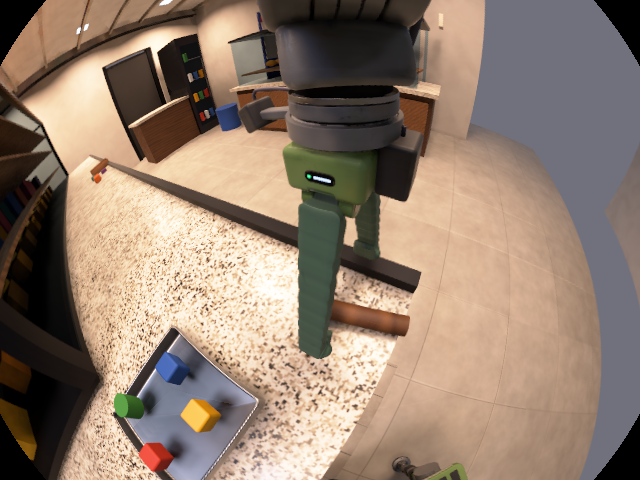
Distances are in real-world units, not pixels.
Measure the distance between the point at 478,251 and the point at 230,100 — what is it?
5.850 metres

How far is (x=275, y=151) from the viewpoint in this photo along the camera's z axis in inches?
105.91

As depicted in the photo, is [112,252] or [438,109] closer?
[112,252]

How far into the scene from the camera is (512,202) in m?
1.771

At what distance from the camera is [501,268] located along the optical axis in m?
1.299

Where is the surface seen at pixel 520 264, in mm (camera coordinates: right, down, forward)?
(1680, 205, 1288)

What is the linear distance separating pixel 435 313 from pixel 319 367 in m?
1.184

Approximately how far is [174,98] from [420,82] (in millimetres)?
4713

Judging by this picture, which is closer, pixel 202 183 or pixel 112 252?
pixel 112 252

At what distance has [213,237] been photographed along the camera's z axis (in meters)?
0.455

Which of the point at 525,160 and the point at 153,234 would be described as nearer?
the point at 153,234

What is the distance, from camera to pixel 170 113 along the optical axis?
9.786 ft

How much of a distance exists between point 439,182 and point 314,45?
7.822 feet

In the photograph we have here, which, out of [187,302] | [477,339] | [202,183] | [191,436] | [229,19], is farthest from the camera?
[229,19]

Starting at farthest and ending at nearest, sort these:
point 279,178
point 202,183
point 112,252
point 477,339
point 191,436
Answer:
point 202,183 > point 279,178 > point 477,339 > point 112,252 > point 191,436

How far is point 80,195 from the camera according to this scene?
88.5 cm

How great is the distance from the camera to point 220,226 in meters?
0.476

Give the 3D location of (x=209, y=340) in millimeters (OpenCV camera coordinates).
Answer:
(-182, 165, 304)

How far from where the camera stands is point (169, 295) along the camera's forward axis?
362mm

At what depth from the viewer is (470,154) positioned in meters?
2.451

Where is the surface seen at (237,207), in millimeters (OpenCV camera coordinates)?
(-189, -75, 476)

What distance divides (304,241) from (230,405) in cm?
27.5

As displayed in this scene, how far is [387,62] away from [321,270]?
13.1 centimetres
